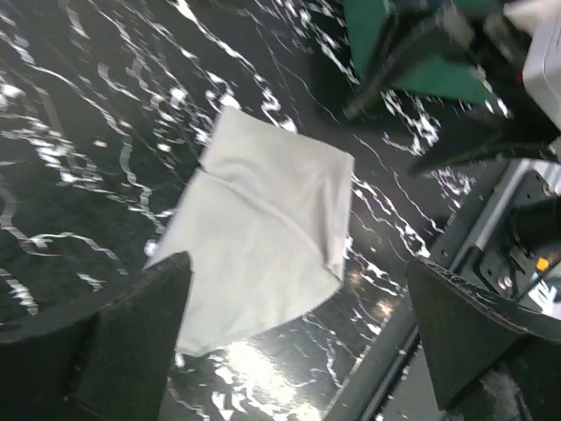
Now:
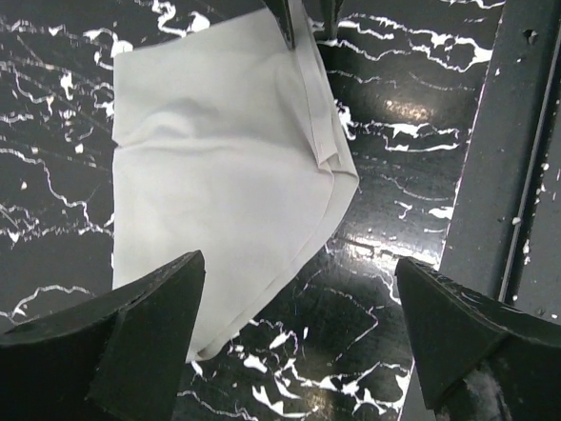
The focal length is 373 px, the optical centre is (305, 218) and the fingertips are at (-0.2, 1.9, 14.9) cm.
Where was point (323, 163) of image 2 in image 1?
[331, 265]
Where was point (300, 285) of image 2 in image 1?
[278, 333]
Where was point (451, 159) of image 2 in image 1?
[390, 300]
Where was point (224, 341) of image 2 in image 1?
[210, 348]
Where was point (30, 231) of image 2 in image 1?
[83, 182]
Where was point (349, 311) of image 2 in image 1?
[300, 365]
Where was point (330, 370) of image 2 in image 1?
[271, 400]
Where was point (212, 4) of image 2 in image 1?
[302, 121]
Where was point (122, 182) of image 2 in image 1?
[195, 197]
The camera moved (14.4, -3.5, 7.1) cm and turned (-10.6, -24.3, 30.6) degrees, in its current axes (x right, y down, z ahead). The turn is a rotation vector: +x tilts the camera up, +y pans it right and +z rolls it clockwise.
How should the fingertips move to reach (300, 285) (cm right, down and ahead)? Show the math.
In image 1: (278, 333)
Lens distortion: small
Corrected for the turn = (278, 333) rotated by (10.6, 24.3, -30.6) degrees = (482, 224)
Parallax in x = 482 − 300 = 182 px
Pixels from centre = 482 − 305 = 177 px
Depth = (focal length × move right − pixels from centre × move ahead) ÷ parallax = (373 × 14.4 − 177 × 7.1) ÷ 182 = (5371.2 − 1256.7) ÷ 182 = 4114.5 ÷ 182 = 22.6 cm
Right of the camera = (x − centre x) × depth ÷ focal length = (300 − 305) × 22.6 ÷ 373 = -0.3 cm
Down from the camera = (y − centre y) × depth ÷ focal length = (285 − 218) × 22.6 ÷ 373 = 4.1 cm
Offset = (right, down, depth) − fingertips = (-0.3, 4.1, 22.6) − (-0.2, 1.9, 14.9) = (-0.1, 2.2, 7.7) cm
Between the fingers? no
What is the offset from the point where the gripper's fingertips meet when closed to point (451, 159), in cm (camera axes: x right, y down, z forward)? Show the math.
In image 1: (390, 300)
Lens distortion: small
Corrected for the turn = (390, 300) rotated by (10.6, 24.3, -30.6) degrees = (597, 128)
Parallax in x = 597 − 451 = 146 px
Pixels from centre = 597 − 305 = 292 px
Depth = (focal length × move right − pixels from centre × move ahead) ÷ parallax = (373 × 14.4 − 292 × 7.1) ÷ 146 = (5371.2 − 2073.2) ÷ 146 = 3298 ÷ 146 = 22.6 cm
Right of the camera ≈ 9.0 cm
Down from the camera ≈ -3.6 cm
Offset = (right, down, depth) − fingertips = (9.0, -3.6, 22.6) − (-0.2, 1.9, 14.9) = (9.2, -5.5, 7.7) cm
Between the fingers? no
